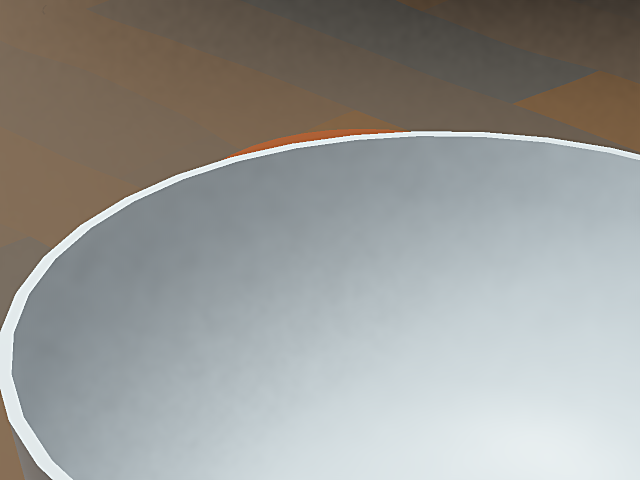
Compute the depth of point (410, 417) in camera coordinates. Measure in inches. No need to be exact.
About 18 inches
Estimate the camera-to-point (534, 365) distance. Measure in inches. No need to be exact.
About 18 inches
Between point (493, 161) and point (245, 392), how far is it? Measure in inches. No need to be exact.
About 4 inches
